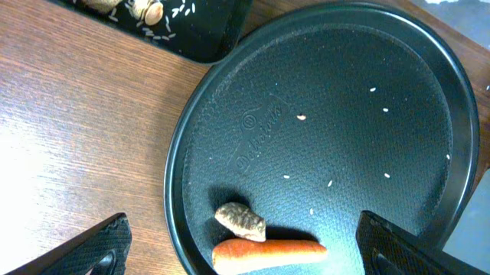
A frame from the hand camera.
three-part gripper move to the carrot at 268,250:
2.4 centimeters to the right, 14.8 centimeters down, 11.1 centimeters forward
three-part gripper move to the shallow black tray at 207,38:
3.4 centimeters to the left, 5.5 centimeters up, 16.7 centimeters forward
fingertips to the round black tray at 329,153:
20.1 centimeters
